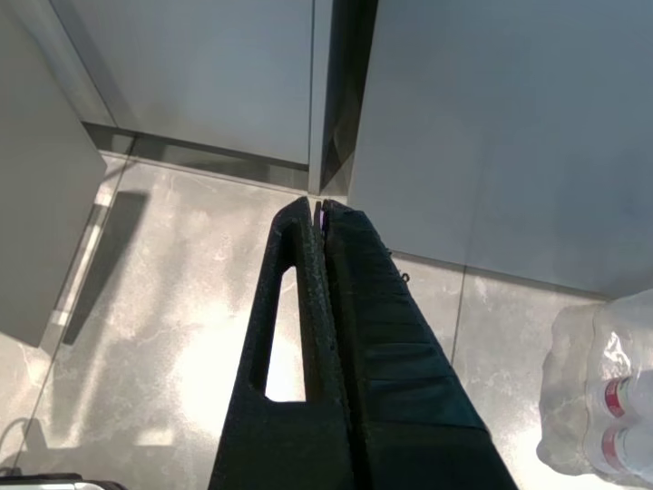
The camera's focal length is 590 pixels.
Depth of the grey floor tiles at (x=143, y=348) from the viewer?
84.7cm.
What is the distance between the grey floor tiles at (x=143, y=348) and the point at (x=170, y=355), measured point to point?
4.2cm.
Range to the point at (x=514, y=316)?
88.8cm.
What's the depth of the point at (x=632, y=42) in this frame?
44.1cm.
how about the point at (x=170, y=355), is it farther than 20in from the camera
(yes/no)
Yes.
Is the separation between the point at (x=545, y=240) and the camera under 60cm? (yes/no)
No.
